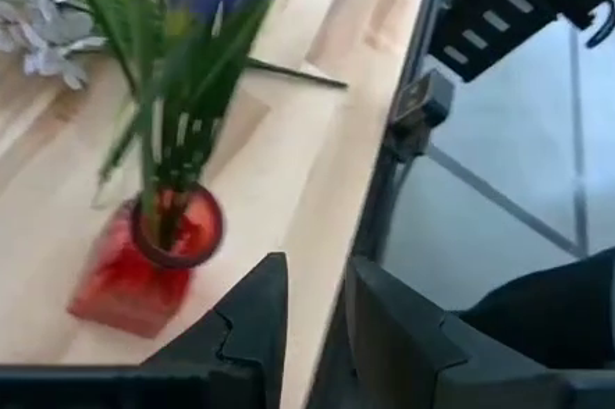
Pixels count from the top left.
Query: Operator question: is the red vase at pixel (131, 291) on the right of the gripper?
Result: no
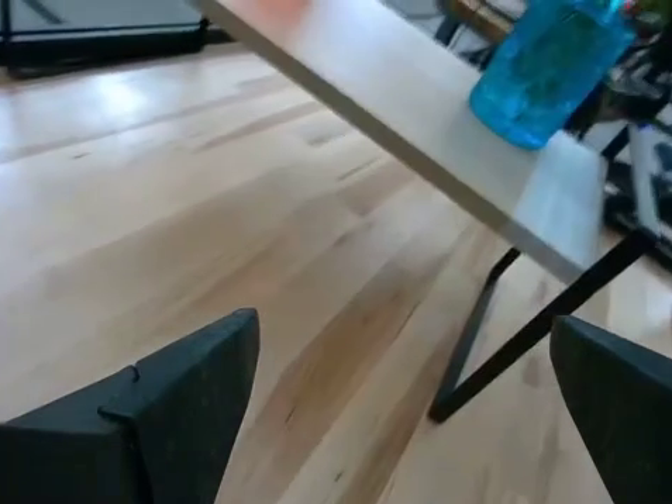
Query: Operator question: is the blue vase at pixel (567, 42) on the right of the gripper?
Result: yes
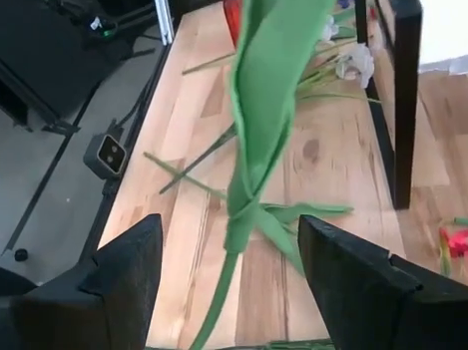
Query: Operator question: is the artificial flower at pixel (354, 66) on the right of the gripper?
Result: yes
